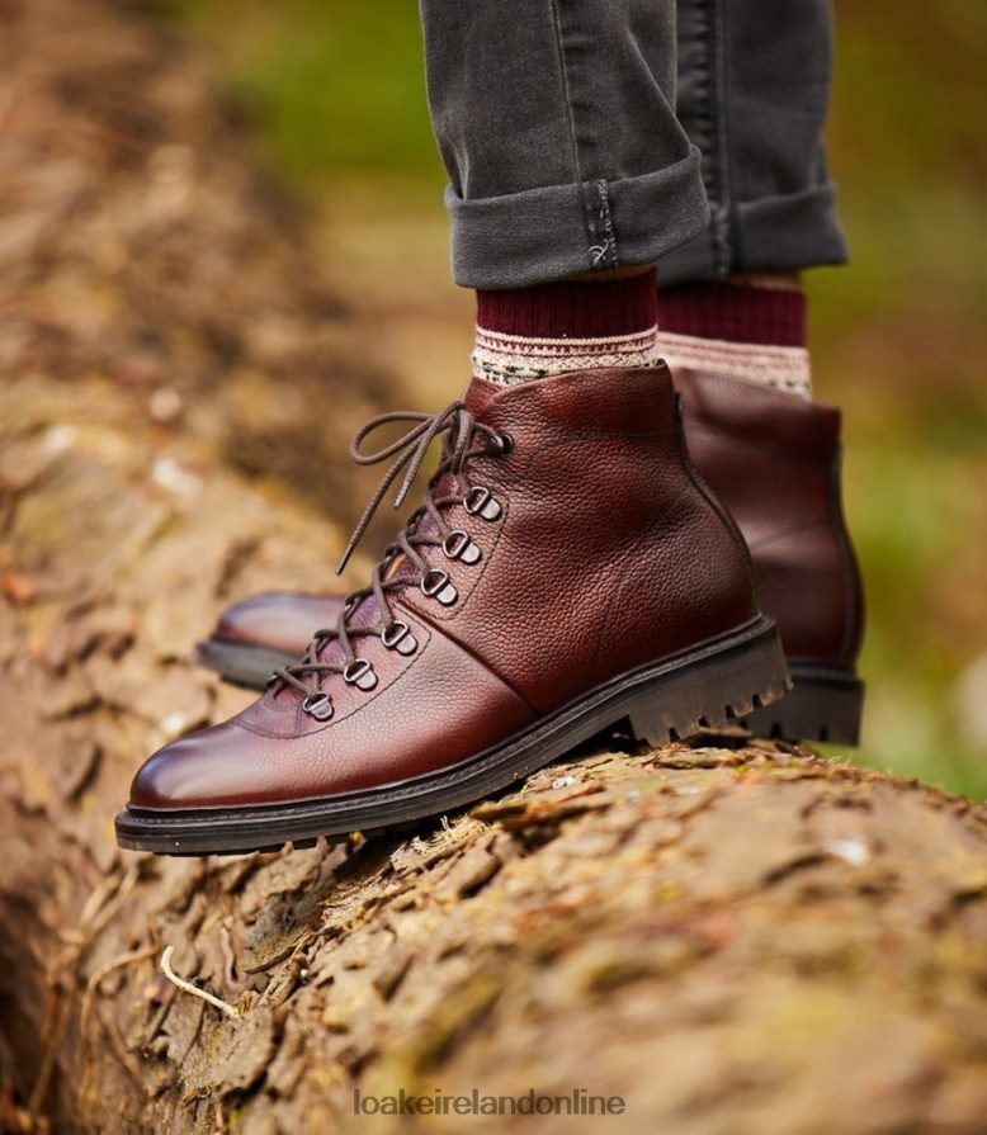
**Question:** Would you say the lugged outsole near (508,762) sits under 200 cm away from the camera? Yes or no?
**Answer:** Yes.

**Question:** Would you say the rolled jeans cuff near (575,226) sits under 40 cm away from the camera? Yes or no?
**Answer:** No.

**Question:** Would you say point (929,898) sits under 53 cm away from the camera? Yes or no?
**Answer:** No.

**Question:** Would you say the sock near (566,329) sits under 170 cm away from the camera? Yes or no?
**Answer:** Yes.

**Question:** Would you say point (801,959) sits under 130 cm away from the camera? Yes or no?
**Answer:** Yes.

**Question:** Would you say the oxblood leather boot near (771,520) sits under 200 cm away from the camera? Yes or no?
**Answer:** Yes.

